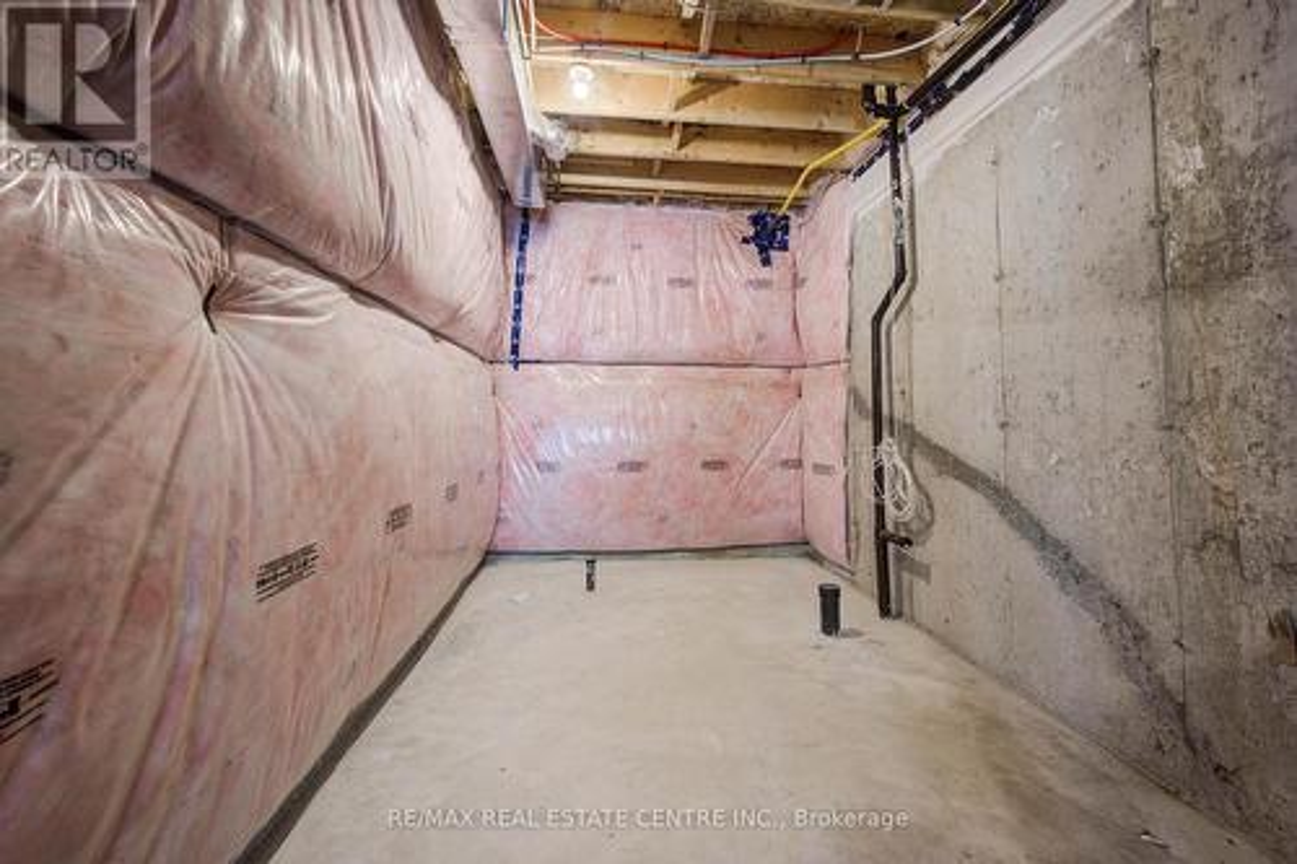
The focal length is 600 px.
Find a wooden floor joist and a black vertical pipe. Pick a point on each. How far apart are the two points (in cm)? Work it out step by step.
Wooden floor joist: at (704, 110), depth ~ 284.5 cm
Black vertical pipe: at (875, 372), depth ~ 272.1 cm
Difference in the image plane ~ 145.7 cm
Depth difference = 284.5 - 272.1 = 12.4 cm
Straight-line distance = sqrt(difference in the image plane**2 + depth difference**2) = sqrt(145.7**2 + 12.4**2) = 146.2 cm
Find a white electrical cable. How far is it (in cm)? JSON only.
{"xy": [896, 483], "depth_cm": 260.7}
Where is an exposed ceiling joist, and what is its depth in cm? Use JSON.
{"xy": [761, 76], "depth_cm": 261.3}
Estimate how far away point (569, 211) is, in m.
3.71
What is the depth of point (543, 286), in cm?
362.5
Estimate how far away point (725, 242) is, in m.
3.78
